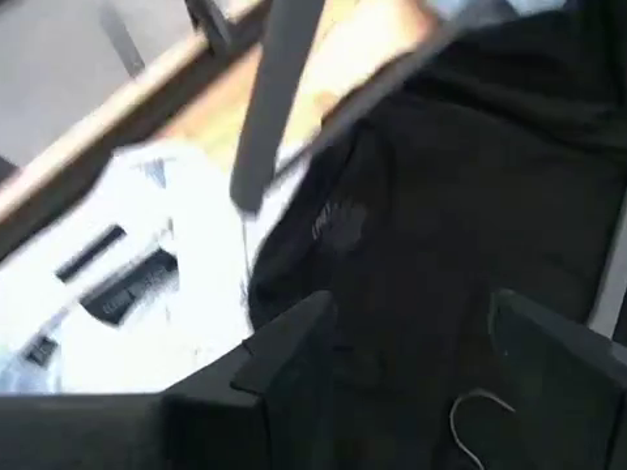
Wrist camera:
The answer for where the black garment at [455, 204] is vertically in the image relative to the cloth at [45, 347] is up.
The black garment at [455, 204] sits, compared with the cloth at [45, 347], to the right in the photo.
